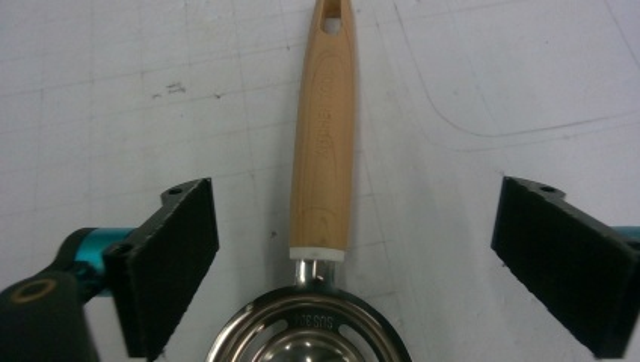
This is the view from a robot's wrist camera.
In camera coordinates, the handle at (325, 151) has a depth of 12.2 centimeters.
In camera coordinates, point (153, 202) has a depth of 13.7 centimeters.
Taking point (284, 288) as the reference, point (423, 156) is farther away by 2.3 centimeters.
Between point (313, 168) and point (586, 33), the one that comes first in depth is point (313, 168).
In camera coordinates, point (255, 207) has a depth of 13.5 centimeters.
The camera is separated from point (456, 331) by 12.0 centimeters.
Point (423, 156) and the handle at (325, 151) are 4.5 centimeters apart.
